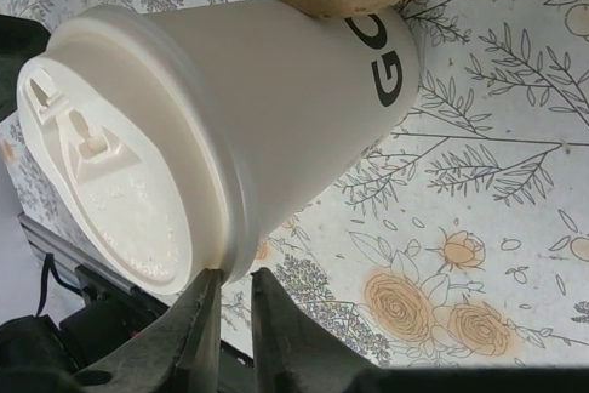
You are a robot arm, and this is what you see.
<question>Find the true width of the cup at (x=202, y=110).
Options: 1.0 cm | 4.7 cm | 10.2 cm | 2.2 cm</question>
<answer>10.2 cm</answer>
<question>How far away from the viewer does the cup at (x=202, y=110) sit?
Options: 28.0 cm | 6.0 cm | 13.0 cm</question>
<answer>13.0 cm</answer>
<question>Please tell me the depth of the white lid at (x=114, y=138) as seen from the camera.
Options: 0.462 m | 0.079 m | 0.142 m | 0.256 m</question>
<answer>0.142 m</answer>
